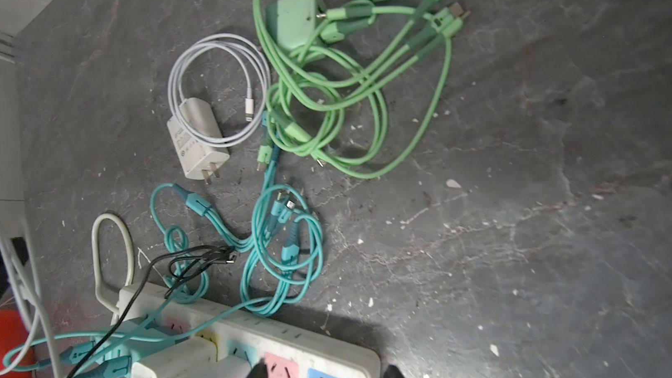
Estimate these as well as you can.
Measuring sideways from the plug at pixel (200, 157), which edge of the frame, left or right, could a ruler reach only in the longest distance? Answer: Right
If the picture were rotated 90 degrees clockwise, would the power strip at pixel (322, 371) appear below or above the plug at pixel (200, 157)? Answer: Below
